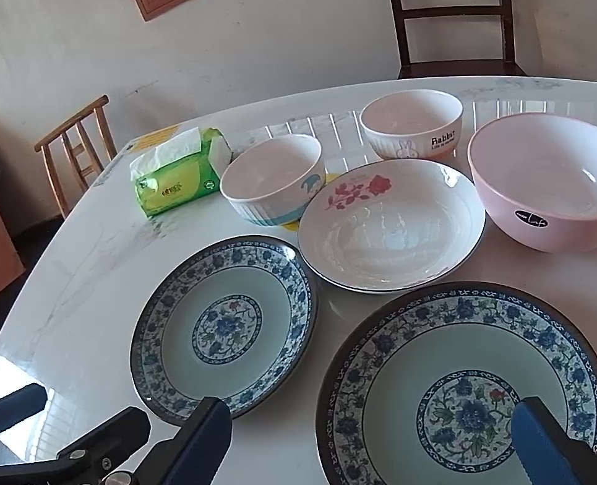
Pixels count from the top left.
Q: what is distance of the point at (393, 42) to the camera
A. 0.538m B. 2.013m C. 1.041m
A: C
Q: How far does the camera sit from the point at (249, 388)?
A. 0.455m B. 0.283m
A: B
Q: What's the z-distance of the point at (190, 133) from the camera?
A. 2.040m B. 0.502m C. 4.113m D. 1.012m
A: B
Q: Measure the point at (332, 343) to the point at (190, 133), straight line.
A. 0.358m B. 1.540m C. 3.194m D. 0.743m
A: A
Q: How much farther away does the point at (332, 343) sit than the point at (586, 475)?
A. 0.051m B. 0.111m C. 0.244m D. 0.535m
A: C
Q: Give an estimate of the distance between the point at (190, 205) and the point at (249, 388).
A. 1.188m B. 2.283m C. 0.321m D. 0.618m
A: C
Q: From this vantage point, how far off is the point at (190, 205)?
A. 0.841m B. 0.532m
A: B
